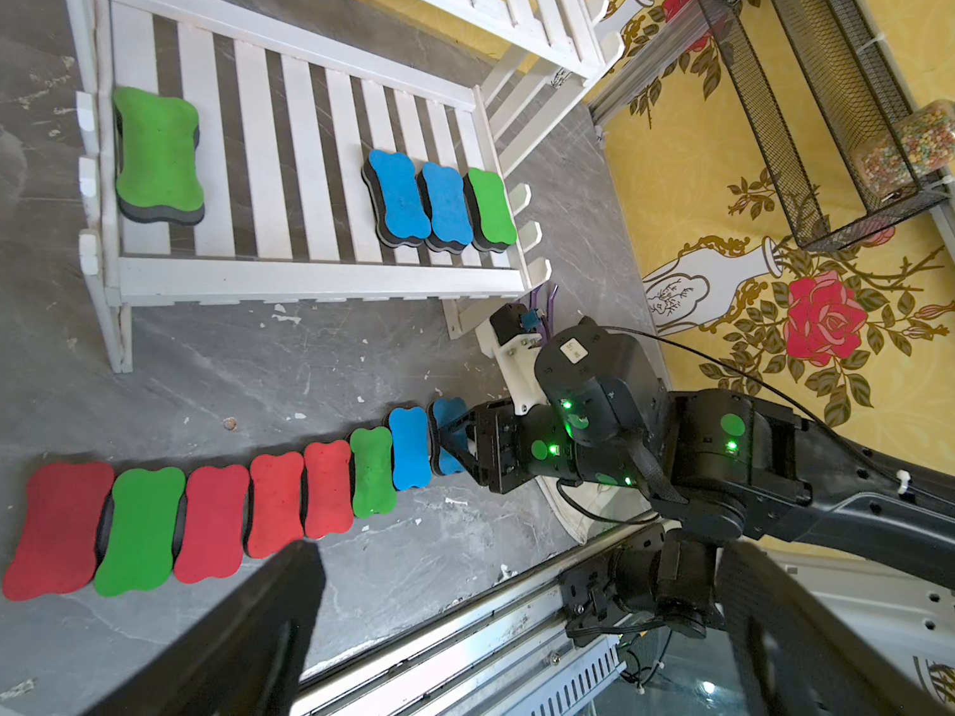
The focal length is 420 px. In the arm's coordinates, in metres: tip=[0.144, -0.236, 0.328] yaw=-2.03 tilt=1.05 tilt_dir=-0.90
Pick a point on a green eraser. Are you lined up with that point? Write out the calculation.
Green eraser: at (160, 152)
Going straight down, the gripper lands at: (263, 543)
Error right in the picture ≈ -0.117 m
Error up in the picture ≈ 0.187 m
Picture right, in the arm's axes = (cos(yaw), sin(yaw)) = (cos(-2.03), sin(-2.03)) = (-0.443, -0.896)
Picture up, in the arm's axes = (-sin(yaw), cos(yaw)) = (0.896, -0.443)
Move = error right * picture right + error up * picture up = -0.117 * (-0.443, -0.896) + 0.187 * (0.896, -0.443) = (0.219, 0.022) m
New position = tip + move = (0.144, -0.236) + (0.219, 0.022) = (0.363, -0.214) m
Distance to move = sqrt(0.219^2 + 0.022^2) = 0.220 m
Lined up (within 0.02 m)? 0.220 >= 0.02, so no
